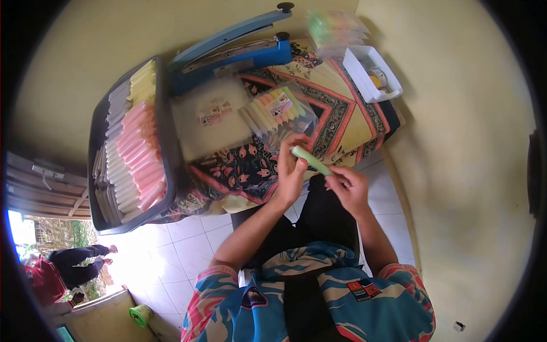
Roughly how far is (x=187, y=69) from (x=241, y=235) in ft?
1.613

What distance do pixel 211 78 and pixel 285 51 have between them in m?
0.247

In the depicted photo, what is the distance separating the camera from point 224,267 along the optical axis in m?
0.339

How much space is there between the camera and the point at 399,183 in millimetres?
713

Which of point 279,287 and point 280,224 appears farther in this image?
point 280,224

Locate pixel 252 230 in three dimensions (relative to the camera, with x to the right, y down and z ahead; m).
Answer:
(-0.048, 0.124, 0.363)

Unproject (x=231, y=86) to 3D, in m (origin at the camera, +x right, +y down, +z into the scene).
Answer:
(-0.131, -0.265, 0.481)

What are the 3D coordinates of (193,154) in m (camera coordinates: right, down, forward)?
(-0.224, -0.051, 0.444)

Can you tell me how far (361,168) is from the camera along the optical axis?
3.222 ft

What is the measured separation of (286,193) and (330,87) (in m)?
0.371

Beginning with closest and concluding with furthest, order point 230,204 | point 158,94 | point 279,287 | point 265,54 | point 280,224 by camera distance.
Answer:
point 279,287, point 158,94, point 265,54, point 230,204, point 280,224

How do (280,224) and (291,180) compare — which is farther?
(280,224)

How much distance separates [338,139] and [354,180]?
0.162 metres

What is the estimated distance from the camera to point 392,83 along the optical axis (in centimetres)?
41.4

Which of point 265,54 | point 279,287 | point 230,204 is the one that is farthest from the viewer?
point 230,204

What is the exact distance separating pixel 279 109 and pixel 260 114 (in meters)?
0.054

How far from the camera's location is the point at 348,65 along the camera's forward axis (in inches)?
18.30

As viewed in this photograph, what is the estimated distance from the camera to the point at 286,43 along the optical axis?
42.7 centimetres

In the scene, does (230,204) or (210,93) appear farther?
(230,204)

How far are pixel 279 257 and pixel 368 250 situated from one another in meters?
0.240

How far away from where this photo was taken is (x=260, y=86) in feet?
1.606

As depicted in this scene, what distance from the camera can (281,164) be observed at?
330 mm

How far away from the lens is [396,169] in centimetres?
72.0
